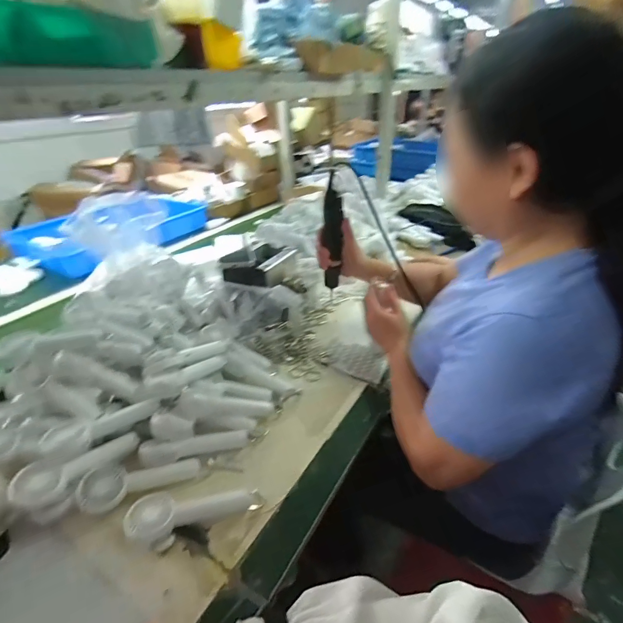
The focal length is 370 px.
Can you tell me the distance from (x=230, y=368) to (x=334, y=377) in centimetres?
19.5

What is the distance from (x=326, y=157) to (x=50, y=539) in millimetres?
2579

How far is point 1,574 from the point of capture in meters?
0.433

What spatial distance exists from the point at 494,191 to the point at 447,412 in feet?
0.914

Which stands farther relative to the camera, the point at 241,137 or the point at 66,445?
the point at 241,137

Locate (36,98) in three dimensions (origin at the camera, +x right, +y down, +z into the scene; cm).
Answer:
(-35.4, -27.4, 47.5)

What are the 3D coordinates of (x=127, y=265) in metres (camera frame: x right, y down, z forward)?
(-0.443, -0.111, 0.888)

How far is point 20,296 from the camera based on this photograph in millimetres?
1001

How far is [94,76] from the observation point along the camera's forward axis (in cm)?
53.1

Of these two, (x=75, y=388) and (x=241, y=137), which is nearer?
(x=75, y=388)

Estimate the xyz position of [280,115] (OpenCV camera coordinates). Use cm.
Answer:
(-13.4, -84.8, 159.2)

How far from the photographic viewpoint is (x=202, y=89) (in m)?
0.677

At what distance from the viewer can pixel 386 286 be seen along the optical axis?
27.23 inches

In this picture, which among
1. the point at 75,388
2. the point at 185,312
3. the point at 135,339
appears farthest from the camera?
the point at 185,312

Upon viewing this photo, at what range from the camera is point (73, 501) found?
18.17 inches

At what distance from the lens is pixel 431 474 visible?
1.657 feet

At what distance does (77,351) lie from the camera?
1.887 feet

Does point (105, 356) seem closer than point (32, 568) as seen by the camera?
No

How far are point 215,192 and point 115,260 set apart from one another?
666mm

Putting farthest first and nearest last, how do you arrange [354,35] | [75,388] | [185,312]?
[354,35] → [185,312] → [75,388]

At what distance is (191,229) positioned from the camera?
53.30 inches

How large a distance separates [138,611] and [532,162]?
640mm

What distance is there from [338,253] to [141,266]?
20.04 inches
